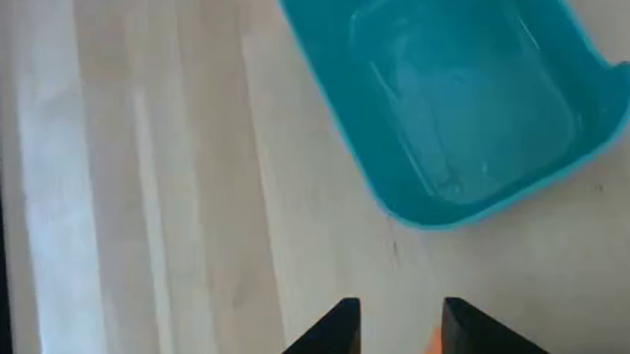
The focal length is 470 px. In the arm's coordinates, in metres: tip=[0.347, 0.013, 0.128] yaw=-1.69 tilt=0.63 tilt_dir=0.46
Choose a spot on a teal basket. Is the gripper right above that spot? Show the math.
Teal basket: at (468, 99)
Spot straight below the gripper: (478, 313)
Offset right in the image ≈ 0.001 m
Offset up in the image ≈ 0.108 m
Image right, in the arm's axes = (cos(yaw), sin(yaw)) = (cos(-1.69), sin(-1.69)) = (-0.119, -0.993)
Image up, in the arm's axes = (-sin(yaw), cos(yaw)) = (0.993, -0.119)
Move = offset right * image right + offset up * image up = 0.001 * (-0.119, -0.993) + 0.108 * (0.993, -0.119) = (0.107, -0.014) m
Goal = tip + move = (0.347, 0.013) + (0.107, -0.014) = (0.454, -0.001) m
Distance to move = sqrt(0.107^2 + (-0.014)^2) = 0.108 m
Lined up (within 0.02 m)? 0.108 >= 0.02, so no
